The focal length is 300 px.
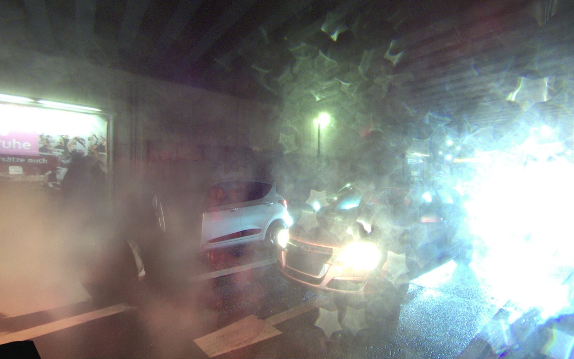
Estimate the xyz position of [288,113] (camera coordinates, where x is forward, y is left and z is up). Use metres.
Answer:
(15.06, -0.29, 3.04)

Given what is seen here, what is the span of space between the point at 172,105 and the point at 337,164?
10220 mm

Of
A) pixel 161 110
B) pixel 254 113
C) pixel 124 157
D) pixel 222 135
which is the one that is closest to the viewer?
pixel 124 157

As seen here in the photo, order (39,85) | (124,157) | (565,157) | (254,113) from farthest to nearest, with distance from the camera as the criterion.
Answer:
(565,157), (254,113), (124,157), (39,85)

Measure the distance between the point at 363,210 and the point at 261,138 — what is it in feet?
29.3

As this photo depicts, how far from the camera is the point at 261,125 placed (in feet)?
45.7

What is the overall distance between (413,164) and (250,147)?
16431 millimetres

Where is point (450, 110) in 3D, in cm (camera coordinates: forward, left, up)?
(1713, -966, 362)

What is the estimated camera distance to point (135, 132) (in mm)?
10299

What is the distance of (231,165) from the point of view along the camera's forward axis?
12902mm

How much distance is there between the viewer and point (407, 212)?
4.19 meters

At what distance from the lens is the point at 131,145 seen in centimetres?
1017

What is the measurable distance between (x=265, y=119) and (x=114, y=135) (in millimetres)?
6457

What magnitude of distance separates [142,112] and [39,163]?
11.0ft

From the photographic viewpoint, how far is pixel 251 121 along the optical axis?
533 inches

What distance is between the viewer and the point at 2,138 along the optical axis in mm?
7940

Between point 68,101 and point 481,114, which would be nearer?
point 68,101

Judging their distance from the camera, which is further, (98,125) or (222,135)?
(222,135)

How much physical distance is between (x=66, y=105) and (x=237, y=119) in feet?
20.1

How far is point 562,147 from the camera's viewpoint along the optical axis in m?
52.3

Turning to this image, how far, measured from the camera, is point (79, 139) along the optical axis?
911 cm

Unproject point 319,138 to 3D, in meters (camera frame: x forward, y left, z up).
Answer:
(16.68, -2.02, 2.04)
